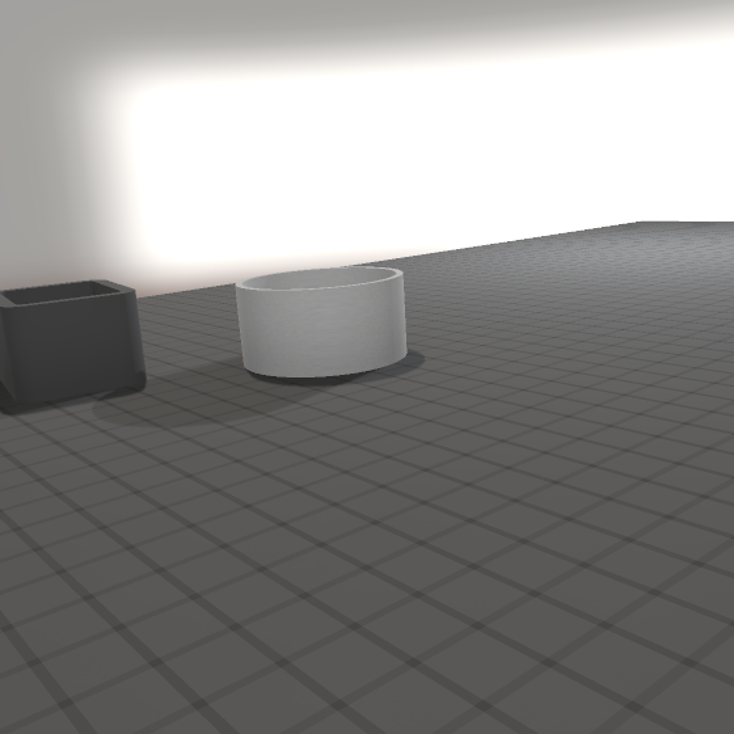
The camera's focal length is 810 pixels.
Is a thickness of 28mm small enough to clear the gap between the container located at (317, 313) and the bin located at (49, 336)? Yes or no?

yes

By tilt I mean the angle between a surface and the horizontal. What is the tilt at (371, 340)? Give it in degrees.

90

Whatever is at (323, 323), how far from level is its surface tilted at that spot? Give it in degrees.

90

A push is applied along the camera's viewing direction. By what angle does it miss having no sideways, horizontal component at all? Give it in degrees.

77

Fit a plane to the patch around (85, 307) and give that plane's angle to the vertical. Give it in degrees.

0

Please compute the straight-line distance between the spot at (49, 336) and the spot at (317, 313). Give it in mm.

135

